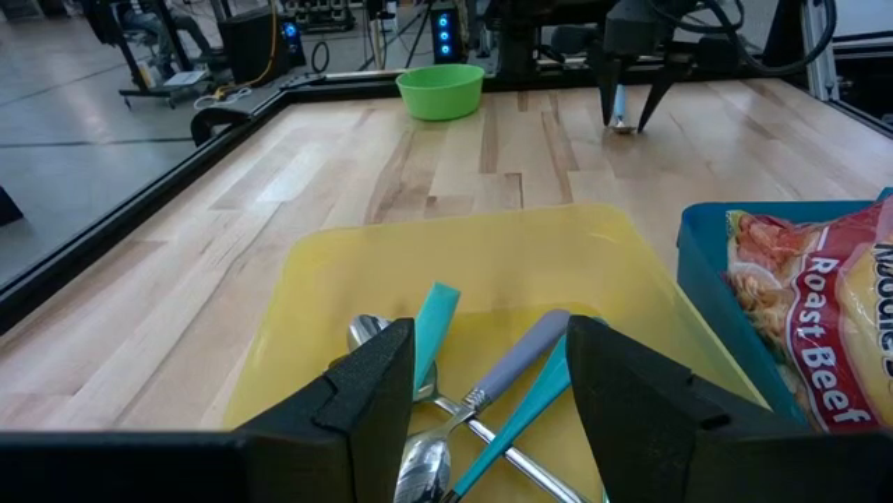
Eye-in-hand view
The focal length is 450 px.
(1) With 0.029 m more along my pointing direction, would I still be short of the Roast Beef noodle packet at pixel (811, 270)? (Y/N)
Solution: Y.
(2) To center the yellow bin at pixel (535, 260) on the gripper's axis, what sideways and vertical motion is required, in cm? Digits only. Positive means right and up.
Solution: +3.9, -3.8
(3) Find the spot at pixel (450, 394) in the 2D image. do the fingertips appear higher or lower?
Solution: Higher.
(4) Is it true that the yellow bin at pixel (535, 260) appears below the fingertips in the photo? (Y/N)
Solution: N.
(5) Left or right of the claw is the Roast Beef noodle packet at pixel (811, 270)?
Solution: right
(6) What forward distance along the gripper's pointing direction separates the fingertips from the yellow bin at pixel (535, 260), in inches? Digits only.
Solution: 6.0
